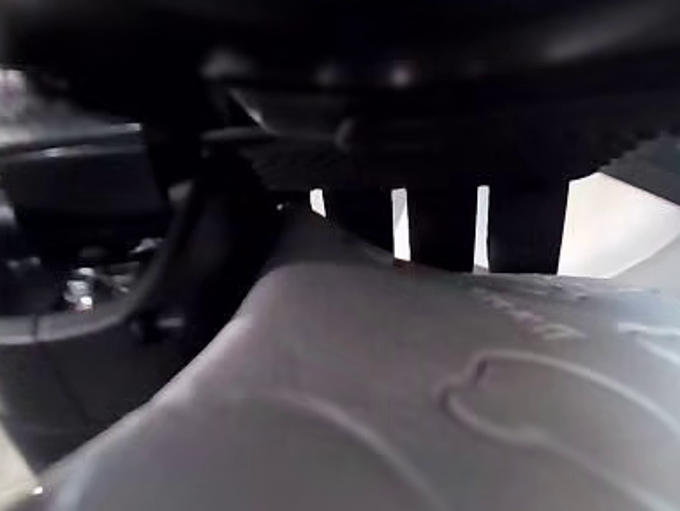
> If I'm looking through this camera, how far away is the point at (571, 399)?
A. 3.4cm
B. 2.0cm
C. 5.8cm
C. 5.8cm
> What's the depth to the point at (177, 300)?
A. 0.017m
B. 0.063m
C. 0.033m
B. 0.063m
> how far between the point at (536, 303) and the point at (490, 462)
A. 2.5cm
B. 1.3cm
A. 2.5cm
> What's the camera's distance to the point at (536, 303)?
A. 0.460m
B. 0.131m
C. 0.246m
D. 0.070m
D. 0.070m
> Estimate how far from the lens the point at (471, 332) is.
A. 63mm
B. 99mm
A. 63mm
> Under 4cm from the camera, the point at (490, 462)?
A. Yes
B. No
B. No
